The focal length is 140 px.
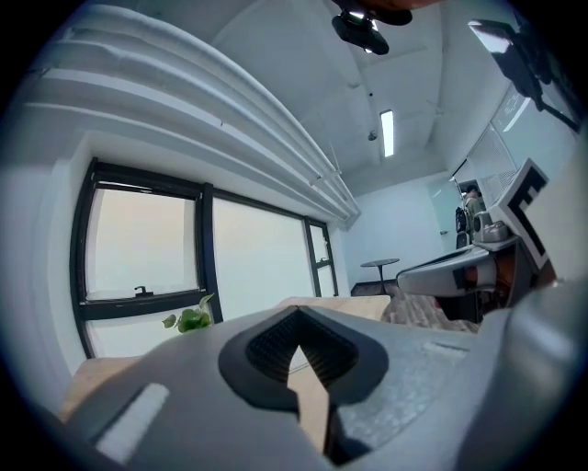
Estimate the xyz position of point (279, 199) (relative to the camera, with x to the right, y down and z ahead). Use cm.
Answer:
(-17.7, -43.8, 153.7)

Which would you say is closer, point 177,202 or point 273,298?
point 177,202

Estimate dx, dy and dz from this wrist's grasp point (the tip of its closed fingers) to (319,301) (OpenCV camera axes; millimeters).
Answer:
(160, 395, 811)

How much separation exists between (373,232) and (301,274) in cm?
222.4

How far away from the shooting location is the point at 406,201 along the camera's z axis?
275.0cm

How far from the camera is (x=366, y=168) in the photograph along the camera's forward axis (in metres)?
3.296

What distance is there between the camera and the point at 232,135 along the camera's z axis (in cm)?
83.3

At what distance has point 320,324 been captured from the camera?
8.2 centimetres

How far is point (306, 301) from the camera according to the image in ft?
3.196

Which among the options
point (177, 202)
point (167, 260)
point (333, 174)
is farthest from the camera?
point (333, 174)

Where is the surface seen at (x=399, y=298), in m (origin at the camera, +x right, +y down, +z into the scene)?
(1.868, 1.095, 2.039)

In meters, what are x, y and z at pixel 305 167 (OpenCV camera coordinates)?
(0.103, -0.715, 1.328)

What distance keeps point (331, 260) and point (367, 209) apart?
165.2 centimetres

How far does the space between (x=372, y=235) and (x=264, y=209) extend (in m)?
2.730

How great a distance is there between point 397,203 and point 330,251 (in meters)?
2.046

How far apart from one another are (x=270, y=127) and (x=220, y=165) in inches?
17.78

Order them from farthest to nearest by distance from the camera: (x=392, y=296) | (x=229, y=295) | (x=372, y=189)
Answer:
(x=372, y=189) > (x=392, y=296) > (x=229, y=295)

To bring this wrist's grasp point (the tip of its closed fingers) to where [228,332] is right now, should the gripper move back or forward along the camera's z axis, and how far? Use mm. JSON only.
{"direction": "back", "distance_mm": 45}

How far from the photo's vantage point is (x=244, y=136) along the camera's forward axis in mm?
866

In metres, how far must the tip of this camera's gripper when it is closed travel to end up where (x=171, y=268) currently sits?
1.064

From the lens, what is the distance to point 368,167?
326.0 centimetres

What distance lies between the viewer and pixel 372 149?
2554mm

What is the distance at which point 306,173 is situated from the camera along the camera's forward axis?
142.7 centimetres

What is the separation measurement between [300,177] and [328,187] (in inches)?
19.24

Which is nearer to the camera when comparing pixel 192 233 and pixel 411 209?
pixel 192 233

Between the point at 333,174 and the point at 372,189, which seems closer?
the point at 333,174

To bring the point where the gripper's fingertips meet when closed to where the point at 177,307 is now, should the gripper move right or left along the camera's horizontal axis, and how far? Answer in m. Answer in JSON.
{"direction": "left", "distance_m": 0.766}
